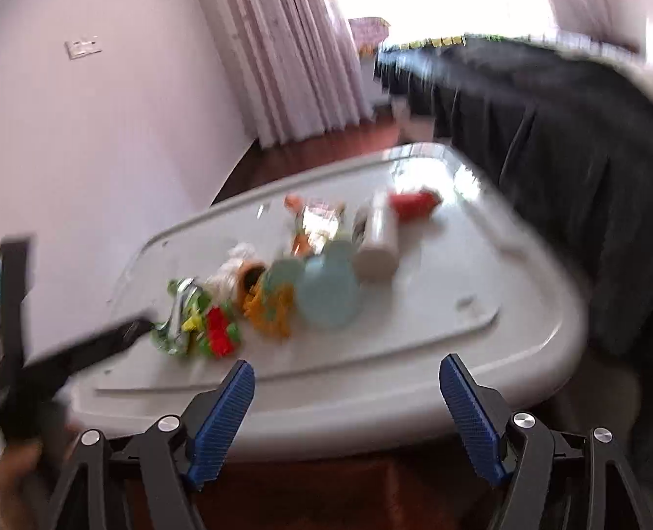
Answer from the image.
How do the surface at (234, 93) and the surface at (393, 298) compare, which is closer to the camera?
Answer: the surface at (393, 298)
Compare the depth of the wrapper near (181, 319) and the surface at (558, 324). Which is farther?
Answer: the wrapper near (181, 319)
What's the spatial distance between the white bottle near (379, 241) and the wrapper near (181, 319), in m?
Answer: 0.213 meters
